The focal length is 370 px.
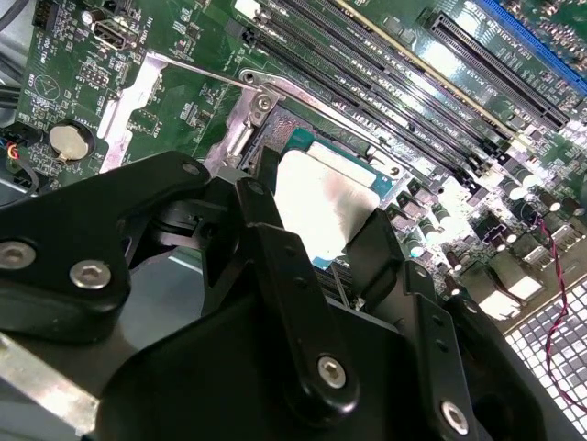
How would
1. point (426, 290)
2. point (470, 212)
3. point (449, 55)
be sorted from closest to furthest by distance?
point (426, 290) < point (449, 55) < point (470, 212)

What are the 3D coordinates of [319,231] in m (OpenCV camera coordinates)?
(0.012, 0.006, 0.152)

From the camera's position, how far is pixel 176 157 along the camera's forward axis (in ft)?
0.34

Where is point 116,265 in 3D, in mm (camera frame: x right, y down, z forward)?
(-31, 8, 65)

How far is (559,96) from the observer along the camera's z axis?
18.4cm

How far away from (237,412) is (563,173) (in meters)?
0.23

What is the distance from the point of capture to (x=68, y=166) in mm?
206

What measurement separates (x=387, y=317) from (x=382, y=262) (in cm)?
2.5

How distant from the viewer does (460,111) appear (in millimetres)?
186

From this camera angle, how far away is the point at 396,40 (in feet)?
0.56

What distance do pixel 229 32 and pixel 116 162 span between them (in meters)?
0.07

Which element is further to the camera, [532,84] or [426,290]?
[532,84]

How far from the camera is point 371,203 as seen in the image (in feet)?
0.48

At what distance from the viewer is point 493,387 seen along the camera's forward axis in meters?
0.09

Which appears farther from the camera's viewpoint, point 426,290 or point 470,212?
point 470,212

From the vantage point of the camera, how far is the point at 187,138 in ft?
0.65

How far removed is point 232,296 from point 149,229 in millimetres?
30

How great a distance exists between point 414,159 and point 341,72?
0.209 ft

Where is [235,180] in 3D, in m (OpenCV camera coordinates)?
(-0.018, -0.012, 0.118)

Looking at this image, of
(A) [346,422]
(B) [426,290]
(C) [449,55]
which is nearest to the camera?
(A) [346,422]

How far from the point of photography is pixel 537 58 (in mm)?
174

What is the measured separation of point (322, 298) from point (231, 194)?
47 millimetres
